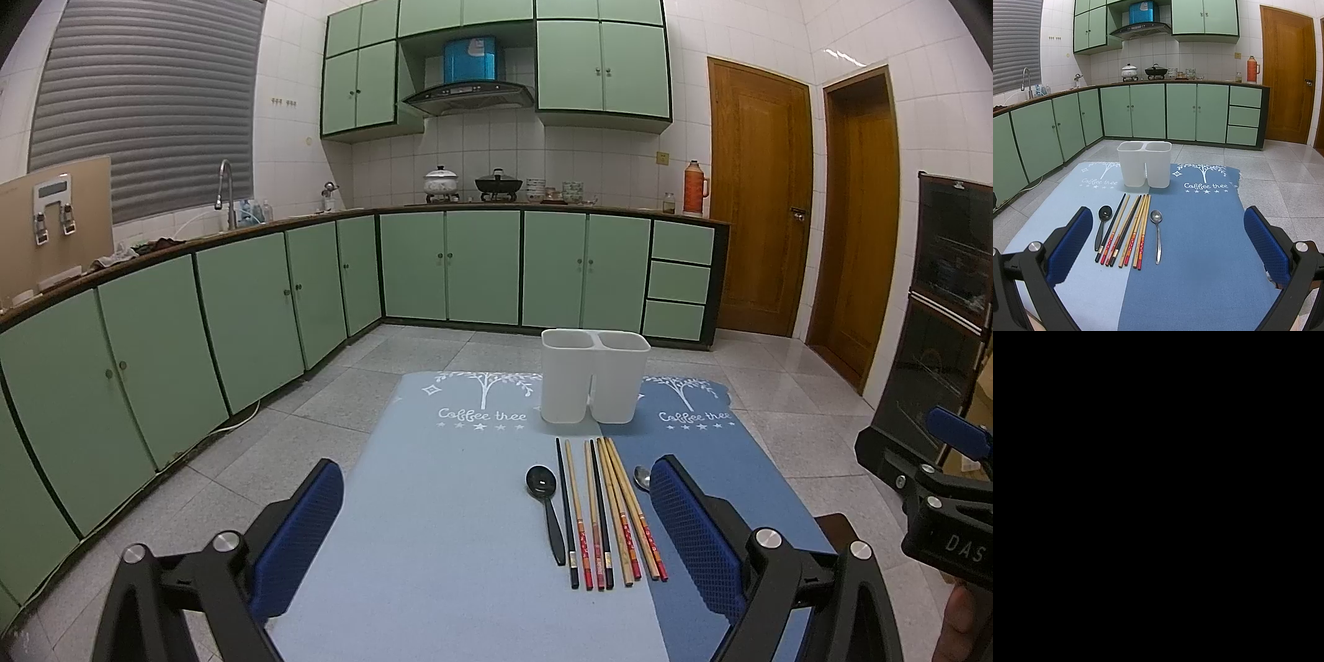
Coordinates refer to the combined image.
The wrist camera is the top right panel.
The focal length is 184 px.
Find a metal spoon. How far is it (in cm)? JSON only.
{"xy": [1157, 232], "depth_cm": 38.1}
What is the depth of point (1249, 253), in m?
0.313
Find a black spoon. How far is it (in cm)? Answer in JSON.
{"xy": [1103, 218], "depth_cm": 41.1}
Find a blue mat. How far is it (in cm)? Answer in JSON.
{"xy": [1198, 246], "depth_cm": 34.4}
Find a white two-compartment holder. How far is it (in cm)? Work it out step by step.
Pixel: (1144, 167)
Edges: (1119, 163), (1169, 165)
Size in the image = √((1169 - 1119)² + (165 - 163)²) = 50 px
Physical size ≈ 14.4 cm
Distance = focal length · physical size / size in the image = 184 · 14.4 / 50 = 53.0 cm
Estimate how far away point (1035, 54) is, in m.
1.553
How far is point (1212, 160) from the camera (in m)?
1.829
